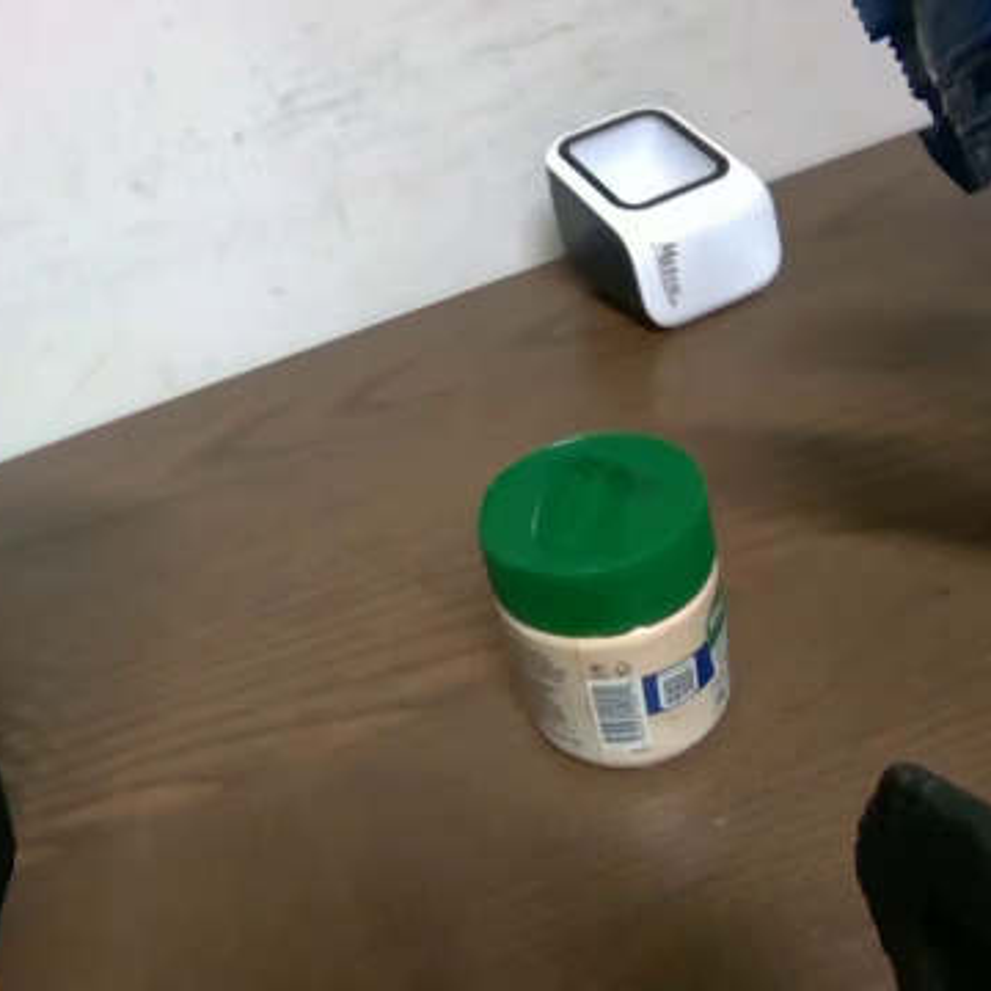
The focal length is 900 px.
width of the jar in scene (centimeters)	6
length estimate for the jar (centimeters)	10
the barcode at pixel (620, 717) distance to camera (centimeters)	26
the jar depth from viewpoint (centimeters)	24
